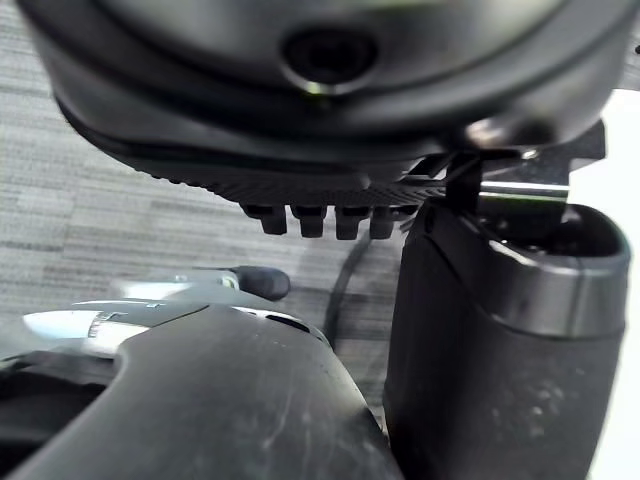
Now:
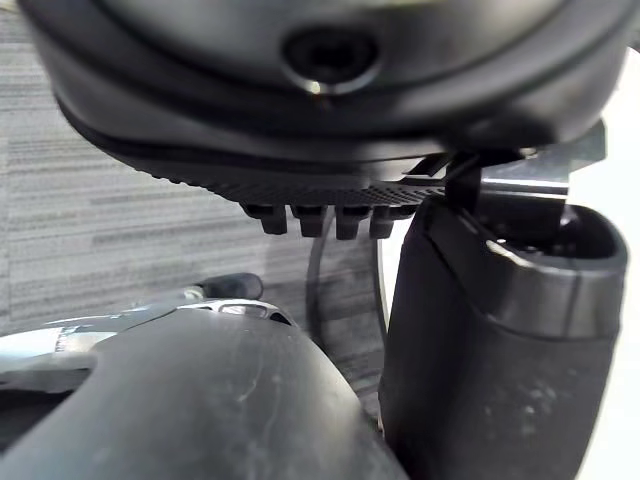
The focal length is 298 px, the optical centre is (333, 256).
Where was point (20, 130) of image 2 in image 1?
hidden
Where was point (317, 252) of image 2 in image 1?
[349, 267]
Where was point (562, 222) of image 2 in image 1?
on the gripper
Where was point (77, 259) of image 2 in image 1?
[132, 218]
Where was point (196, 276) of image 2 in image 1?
[232, 263]
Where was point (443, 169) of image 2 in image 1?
on the gripper
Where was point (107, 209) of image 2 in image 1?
hidden
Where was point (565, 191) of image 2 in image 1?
on the gripper
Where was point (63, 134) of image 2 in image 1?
hidden
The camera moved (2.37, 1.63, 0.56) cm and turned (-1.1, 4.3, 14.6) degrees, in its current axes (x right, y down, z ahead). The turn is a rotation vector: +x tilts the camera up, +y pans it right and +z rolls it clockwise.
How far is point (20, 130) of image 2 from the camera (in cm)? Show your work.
Same point in image 1: hidden, so can't triangulate
Estimated depth ~ 51.1 cm
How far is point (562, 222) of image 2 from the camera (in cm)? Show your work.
Same point in image 1: it moves with the camera, so can't triangulate
Estimated depth ~ 5.5 cm
